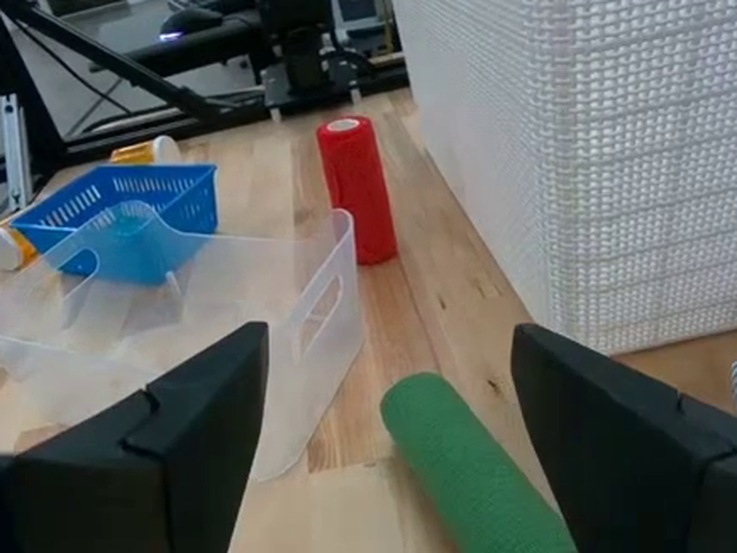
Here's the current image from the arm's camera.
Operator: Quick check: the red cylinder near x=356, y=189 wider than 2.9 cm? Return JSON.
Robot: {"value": true}
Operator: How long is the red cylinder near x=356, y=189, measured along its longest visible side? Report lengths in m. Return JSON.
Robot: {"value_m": 0.105}
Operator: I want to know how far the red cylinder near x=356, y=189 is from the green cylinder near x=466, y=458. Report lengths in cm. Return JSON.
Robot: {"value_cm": 19.9}
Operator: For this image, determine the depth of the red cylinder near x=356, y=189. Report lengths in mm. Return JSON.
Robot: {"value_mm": 369}
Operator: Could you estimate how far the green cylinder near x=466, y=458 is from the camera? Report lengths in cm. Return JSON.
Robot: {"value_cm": 21.9}
